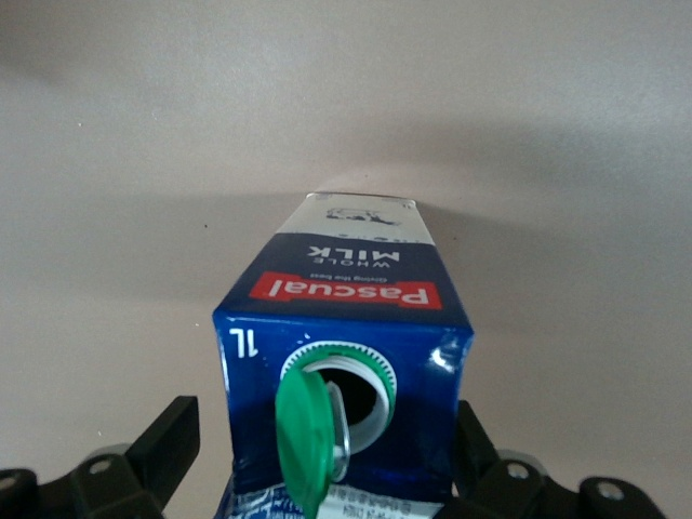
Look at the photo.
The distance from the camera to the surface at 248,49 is 26.0 centimeters.
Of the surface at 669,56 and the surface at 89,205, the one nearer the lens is the surface at 669,56.
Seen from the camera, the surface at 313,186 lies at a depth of 28.7 centimeters.
